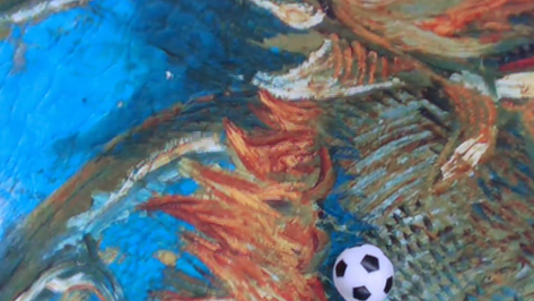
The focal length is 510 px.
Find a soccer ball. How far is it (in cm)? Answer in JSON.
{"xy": [362, 265], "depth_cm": 28.4}
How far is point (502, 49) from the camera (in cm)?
31.1
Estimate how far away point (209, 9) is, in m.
0.31
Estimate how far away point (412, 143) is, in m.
0.32
